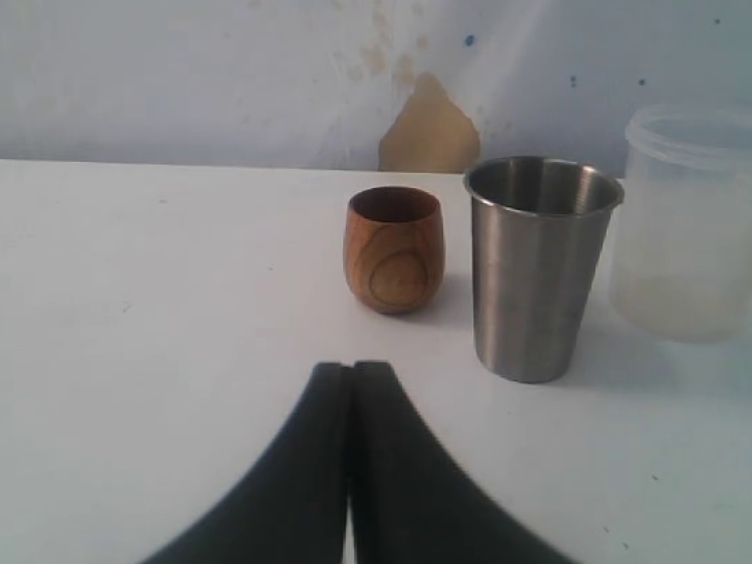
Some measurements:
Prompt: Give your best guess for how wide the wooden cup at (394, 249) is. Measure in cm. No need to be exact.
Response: Close to 7 centimetres.

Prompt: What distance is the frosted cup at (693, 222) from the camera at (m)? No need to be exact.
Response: 0.43 metres from the camera.

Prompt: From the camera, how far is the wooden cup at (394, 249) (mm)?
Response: The depth is 459 millimetres.

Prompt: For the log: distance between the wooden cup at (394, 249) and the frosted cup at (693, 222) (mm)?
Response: It's about 189 millimetres.

